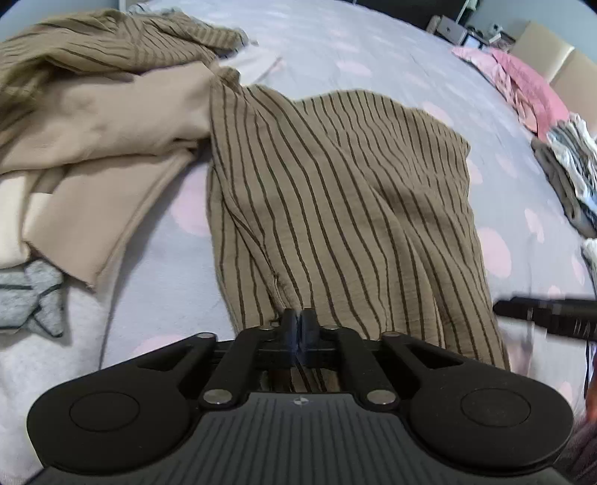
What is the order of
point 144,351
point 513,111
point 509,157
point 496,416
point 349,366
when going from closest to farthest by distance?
point 496,416
point 349,366
point 144,351
point 509,157
point 513,111

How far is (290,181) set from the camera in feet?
0.66

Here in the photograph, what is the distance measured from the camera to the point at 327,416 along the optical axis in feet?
0.18

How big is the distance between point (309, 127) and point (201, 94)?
0.10 meters

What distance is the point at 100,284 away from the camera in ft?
0.47

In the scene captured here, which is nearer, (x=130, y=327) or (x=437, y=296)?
(x=130, y=327)

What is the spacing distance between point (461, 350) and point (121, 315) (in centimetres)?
24.6

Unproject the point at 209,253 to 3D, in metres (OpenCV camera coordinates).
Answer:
(-0.068, 0.002, 0.203)

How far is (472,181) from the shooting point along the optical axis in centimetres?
34.2

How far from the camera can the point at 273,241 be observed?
180 mm

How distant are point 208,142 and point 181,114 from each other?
0.185 feet

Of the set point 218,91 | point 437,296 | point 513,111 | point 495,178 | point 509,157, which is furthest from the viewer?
point 513,111

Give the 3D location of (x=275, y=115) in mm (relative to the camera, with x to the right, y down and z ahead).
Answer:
(-22, -125, 237)

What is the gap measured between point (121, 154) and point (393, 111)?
0.30m

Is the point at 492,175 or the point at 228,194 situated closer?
the point at 228,194

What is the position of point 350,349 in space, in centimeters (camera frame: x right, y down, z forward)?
(1.7, 3.3, 8.8)

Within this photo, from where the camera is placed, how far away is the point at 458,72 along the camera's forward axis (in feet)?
2.27

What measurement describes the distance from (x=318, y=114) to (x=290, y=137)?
90 mm

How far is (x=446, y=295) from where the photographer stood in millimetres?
186

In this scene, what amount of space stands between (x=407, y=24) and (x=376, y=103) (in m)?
1.27

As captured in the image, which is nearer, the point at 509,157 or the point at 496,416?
the point at 496,416

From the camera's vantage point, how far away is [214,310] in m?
0.19

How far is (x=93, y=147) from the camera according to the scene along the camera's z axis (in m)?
0.14
